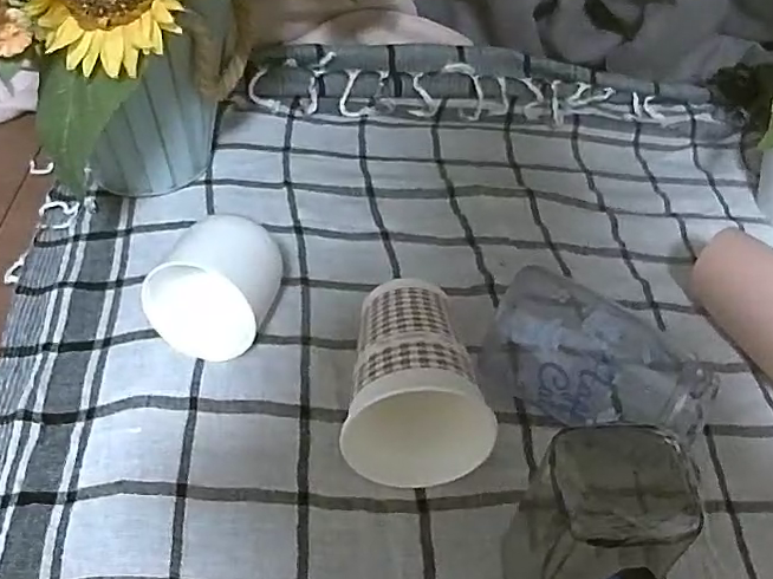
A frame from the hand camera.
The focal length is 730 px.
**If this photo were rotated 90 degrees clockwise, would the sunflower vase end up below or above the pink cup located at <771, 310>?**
Above.

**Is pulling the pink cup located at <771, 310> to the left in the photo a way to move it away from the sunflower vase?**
No.

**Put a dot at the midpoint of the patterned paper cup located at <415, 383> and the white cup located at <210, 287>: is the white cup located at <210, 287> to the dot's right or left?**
Left.

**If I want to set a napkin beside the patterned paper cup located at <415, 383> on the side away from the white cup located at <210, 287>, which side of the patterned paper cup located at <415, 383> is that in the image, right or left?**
Right.

